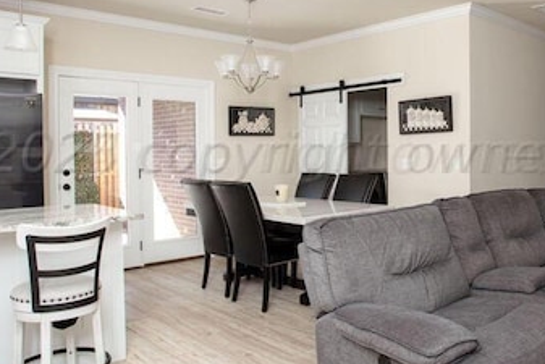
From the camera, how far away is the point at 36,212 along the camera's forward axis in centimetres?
325

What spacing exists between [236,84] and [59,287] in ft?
13.8

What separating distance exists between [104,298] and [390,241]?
5.73 ft

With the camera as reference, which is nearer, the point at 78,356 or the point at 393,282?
the point at 393,282

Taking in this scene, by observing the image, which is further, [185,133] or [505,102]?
[185,133]

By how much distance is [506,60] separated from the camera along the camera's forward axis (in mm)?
5063

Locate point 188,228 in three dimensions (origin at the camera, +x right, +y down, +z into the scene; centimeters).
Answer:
(-95, 54, 632)

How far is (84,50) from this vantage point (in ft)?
18.1

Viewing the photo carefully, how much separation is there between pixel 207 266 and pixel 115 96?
2157 millimetres

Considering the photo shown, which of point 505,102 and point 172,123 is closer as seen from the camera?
point 505,102

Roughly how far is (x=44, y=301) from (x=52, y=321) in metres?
0.11

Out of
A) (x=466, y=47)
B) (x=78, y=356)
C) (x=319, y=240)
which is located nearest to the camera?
(x=319, y=240)

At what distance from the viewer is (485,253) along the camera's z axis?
113 inches

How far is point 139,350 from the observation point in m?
3.43

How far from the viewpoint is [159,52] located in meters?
5.96

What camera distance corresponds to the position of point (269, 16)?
5.46 metres

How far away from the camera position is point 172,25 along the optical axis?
235 inches

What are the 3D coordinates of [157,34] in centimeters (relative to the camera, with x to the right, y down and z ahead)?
(-125, -166, 594)

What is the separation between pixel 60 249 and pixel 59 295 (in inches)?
8.3

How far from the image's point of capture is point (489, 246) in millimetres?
2931

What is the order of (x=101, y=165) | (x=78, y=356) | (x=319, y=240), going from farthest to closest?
(x=101, y=165) > (x=78, y=356) > (x=319, y=240)

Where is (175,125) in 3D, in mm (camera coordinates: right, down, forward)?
(-1083, -665, 6150)

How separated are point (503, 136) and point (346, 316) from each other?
380cm
